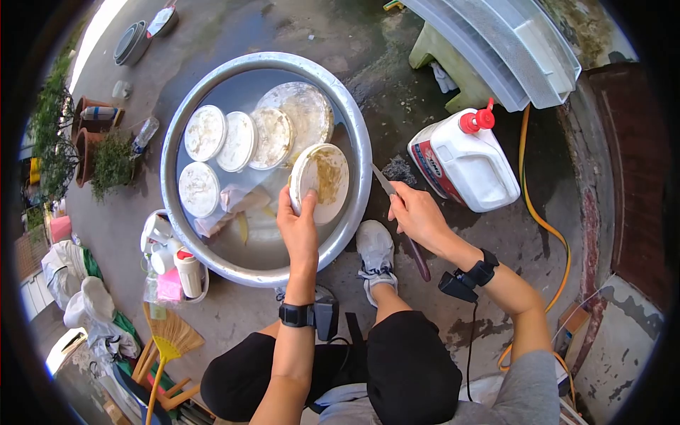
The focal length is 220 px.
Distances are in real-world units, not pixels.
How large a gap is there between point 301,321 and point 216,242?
1.171 ft

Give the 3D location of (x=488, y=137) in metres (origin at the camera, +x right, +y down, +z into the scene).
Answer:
(0.231, -0.133, 0.279)

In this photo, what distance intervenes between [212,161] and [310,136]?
0.261m

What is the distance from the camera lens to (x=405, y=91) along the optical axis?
501mm

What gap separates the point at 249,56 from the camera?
1.161 ft

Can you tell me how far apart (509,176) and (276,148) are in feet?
1.488

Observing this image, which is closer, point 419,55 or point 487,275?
point 487,275

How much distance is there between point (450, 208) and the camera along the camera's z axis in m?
0.561

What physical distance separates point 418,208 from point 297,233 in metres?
0.179

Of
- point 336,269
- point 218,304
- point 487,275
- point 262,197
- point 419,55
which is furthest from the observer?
point 218,304

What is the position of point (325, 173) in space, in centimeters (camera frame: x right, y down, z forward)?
(-3.5, -7.9, 37.0)

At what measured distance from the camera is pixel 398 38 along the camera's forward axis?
0.458 meters

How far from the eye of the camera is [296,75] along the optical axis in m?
0.385

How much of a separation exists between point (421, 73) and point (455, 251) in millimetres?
492

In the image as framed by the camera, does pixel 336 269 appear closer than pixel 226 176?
No

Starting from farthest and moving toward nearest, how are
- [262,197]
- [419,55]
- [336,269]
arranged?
1. [336,269]
2. [262,197]
3. [419,55]

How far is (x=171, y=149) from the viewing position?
1.380 feet

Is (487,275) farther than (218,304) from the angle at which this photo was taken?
No

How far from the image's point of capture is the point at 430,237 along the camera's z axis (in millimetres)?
289

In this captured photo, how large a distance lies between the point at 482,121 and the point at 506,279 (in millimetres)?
229

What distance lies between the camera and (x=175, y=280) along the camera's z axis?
0.527 metres

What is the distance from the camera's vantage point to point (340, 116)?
41.4 centimetres

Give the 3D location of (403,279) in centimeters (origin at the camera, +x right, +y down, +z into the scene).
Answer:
(17.6, 18.4, 63.0)
